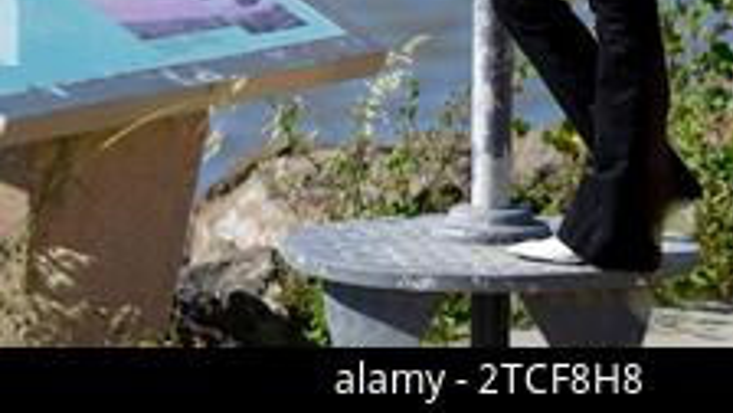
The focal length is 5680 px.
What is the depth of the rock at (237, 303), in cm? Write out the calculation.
Edges: (174, 333), (301, 333)
Physical span ~ 25.7 cm
Apparent span = 301 - 174 = 127 px
Depth = focal length * physical span / apparent span = 5680 * 25.7 / 127 = 1149.4 cm
